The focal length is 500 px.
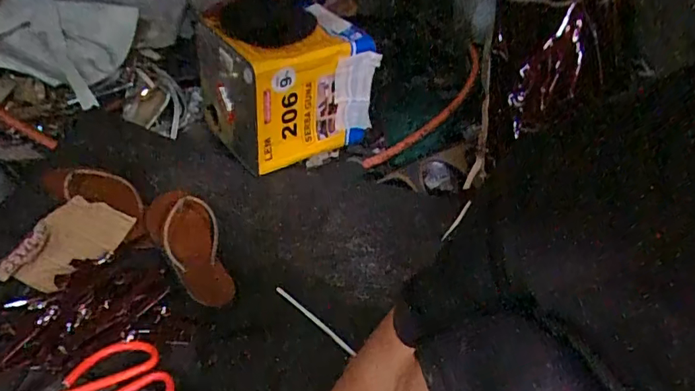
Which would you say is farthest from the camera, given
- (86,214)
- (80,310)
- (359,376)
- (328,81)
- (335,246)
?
(328,81)

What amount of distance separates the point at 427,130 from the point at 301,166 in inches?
12.08

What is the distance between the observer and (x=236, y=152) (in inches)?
40.25

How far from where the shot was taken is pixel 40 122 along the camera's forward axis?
0.940 m

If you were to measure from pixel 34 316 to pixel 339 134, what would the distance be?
2.126 ft

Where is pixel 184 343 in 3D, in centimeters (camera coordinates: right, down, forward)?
(-21.7, 19.6, 66.2)

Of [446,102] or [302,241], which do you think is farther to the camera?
[446,102]

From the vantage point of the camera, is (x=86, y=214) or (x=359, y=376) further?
(x=86, y=214)

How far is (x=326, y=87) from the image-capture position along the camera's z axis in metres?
1.002

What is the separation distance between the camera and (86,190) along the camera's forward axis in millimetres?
766

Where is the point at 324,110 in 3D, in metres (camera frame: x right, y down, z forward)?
(-0.048, -0.178, 1.043)

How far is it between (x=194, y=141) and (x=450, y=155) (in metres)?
0.530

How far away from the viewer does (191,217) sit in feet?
2.550

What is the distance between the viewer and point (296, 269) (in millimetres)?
838

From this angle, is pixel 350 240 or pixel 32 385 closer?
pixel 32 385

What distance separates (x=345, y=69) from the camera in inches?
40.64

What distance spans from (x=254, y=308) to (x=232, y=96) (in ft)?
1.331

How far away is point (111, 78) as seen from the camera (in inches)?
40.26

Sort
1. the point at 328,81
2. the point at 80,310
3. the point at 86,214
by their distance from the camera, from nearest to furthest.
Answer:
the point at 80,310 < the point at 86,214 < the point at 328,81

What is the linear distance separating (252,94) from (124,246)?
1.184ft

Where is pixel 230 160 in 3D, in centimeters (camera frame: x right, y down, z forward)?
(-24.0, -7.3, 102.7)

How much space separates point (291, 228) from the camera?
810mm

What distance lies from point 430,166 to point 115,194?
1.962ft
